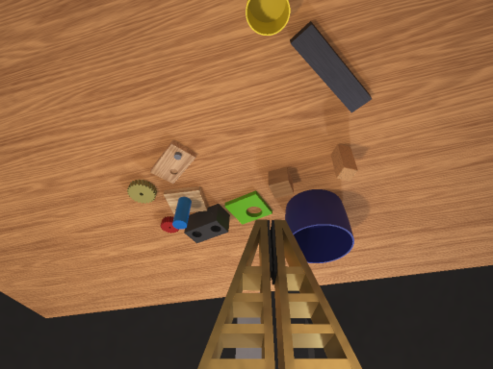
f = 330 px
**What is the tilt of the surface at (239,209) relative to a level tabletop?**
0 deg

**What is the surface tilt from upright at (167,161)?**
89 deg

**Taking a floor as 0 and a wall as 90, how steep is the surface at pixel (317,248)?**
88 deg

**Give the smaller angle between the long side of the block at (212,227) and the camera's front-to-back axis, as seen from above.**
57 deg

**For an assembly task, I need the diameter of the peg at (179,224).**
26 millimeters

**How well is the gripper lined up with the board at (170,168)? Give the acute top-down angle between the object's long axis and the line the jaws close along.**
53 deg

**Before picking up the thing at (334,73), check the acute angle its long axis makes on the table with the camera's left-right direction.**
45 deg

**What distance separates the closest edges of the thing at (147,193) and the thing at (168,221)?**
60 millimeters

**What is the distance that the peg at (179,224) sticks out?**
58 millimeters

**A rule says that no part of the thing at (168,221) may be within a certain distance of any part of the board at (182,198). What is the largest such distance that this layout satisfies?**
21 millimeters

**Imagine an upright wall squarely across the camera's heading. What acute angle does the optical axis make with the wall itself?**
45 deg

